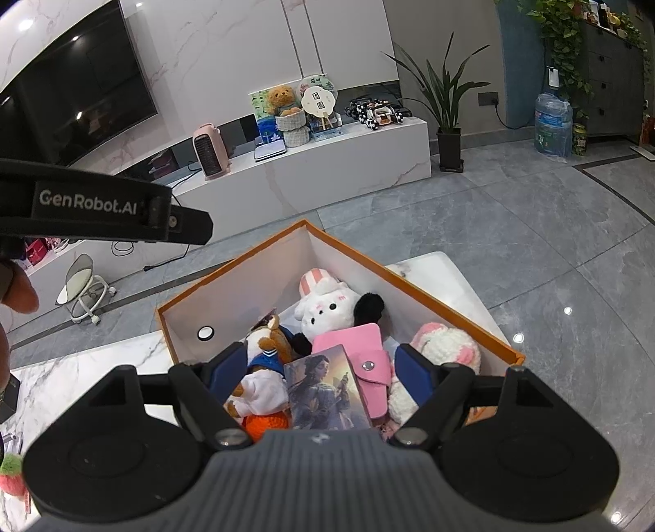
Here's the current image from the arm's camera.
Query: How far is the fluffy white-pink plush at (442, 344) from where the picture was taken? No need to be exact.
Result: 21 cm
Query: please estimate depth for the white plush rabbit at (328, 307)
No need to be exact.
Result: 33 cm
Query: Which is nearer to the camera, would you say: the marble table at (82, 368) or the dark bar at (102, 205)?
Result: the dark bar
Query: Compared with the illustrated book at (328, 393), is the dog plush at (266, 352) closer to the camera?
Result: nope
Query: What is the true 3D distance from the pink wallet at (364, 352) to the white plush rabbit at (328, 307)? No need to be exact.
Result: 7 cm
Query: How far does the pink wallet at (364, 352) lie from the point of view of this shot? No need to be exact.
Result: 28 cm
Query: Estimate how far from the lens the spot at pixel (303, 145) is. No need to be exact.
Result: 134 cm
